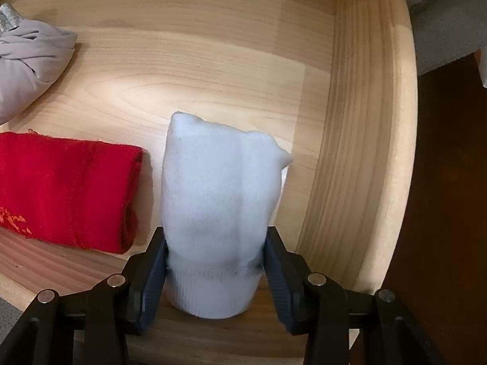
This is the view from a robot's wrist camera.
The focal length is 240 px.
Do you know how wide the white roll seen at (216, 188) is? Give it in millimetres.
46 mm
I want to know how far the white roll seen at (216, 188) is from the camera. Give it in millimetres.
95 mm
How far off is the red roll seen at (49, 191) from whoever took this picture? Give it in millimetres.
110 mm
